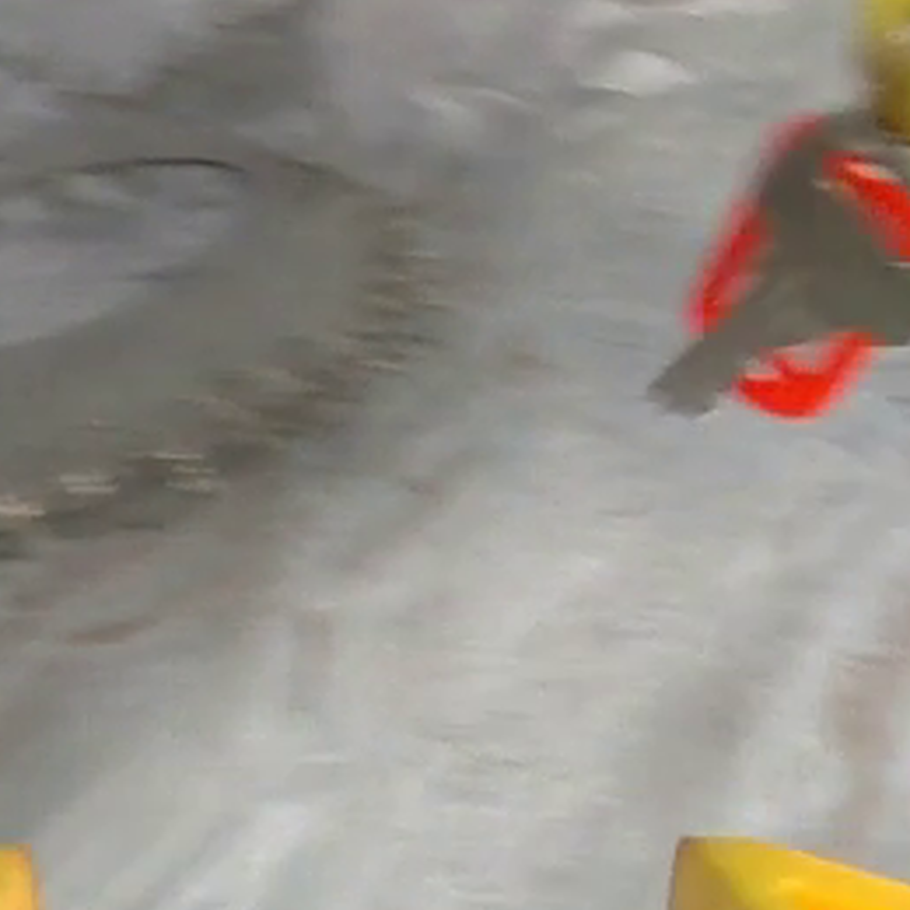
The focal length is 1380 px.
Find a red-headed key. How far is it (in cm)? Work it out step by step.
Pixel: (810, 264)
Endpoints: (733, 221), (859, 366)
Span in pixels = √((859 − 733)² + (366 − 221)²) = 192 px
Physical span ≈ 2.2 cm
Depth = focal length × physical span / span in pixels = 1380 × 2.2 / 192 = 15.8 cm
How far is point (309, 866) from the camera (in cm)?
26.3
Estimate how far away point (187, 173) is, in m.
0.378
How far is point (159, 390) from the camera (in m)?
0.330
